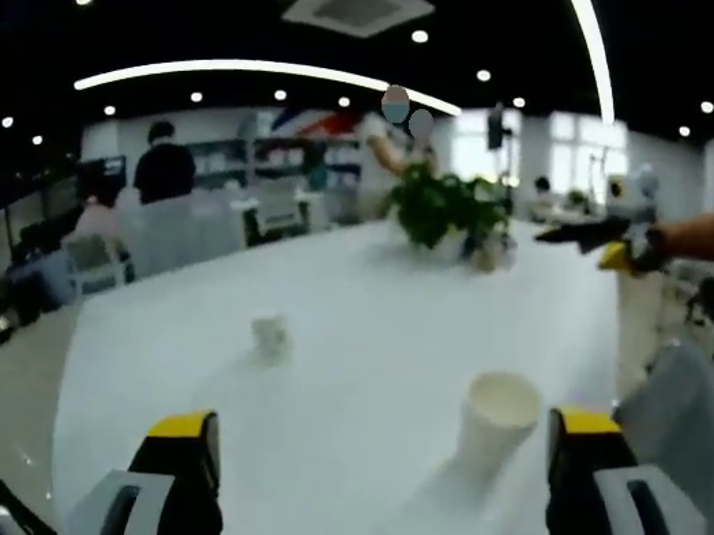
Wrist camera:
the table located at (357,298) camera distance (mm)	651
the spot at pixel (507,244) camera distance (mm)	827
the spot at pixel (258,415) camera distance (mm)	322
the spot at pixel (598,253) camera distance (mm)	1068
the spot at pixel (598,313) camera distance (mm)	528
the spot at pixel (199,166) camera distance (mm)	4260
